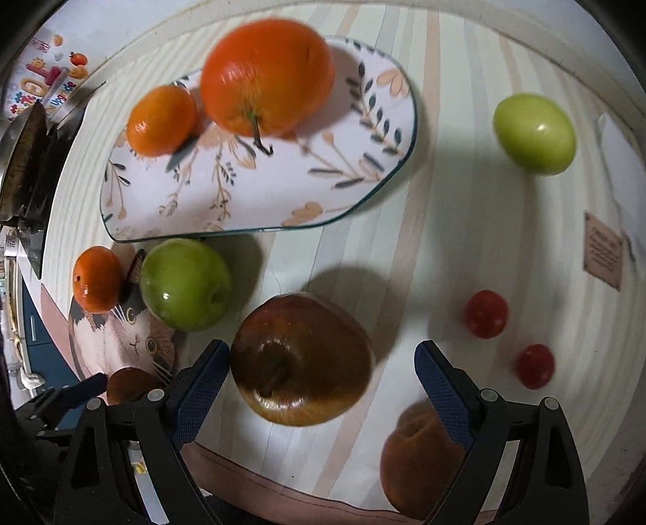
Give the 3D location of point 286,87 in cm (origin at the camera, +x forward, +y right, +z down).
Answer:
(9.2, -1.6, -8.7)

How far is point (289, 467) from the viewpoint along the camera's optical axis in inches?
5.70

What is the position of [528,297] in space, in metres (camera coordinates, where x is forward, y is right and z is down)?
(0.118, 0.132, 0.015)

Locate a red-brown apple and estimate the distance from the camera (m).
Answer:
(301, 358), 0.091 m

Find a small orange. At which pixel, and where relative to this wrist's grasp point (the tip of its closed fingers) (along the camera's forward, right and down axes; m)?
(162,119), offset (-0.006, -0.113, -0.145)

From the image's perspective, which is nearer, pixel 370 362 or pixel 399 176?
pixel 370 362

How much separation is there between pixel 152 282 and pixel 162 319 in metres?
0.022

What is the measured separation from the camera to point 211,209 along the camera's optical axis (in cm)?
14.8

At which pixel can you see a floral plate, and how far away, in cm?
(242, 194), 14.7 cm

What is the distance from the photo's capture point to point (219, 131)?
6.18 inches

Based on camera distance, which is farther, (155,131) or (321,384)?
(155,131)

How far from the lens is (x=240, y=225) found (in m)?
0.128

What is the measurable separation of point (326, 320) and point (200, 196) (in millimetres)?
128

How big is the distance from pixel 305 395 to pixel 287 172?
0.123 meters

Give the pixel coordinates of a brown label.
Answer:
[604, 250]

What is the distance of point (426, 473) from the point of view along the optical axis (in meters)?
0.081

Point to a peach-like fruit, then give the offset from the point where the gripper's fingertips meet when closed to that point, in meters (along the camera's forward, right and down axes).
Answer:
(420,456), offset (-0.041, 0.046, 0.051)

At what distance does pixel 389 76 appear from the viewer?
0.115 meters

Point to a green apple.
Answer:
[186,283]

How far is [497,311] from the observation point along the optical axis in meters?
0.106

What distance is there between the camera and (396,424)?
0.132 metres

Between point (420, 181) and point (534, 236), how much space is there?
0.087 m

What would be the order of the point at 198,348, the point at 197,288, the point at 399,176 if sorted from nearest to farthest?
the point at 197,288 → the point at 399,176 → the point at 198,348
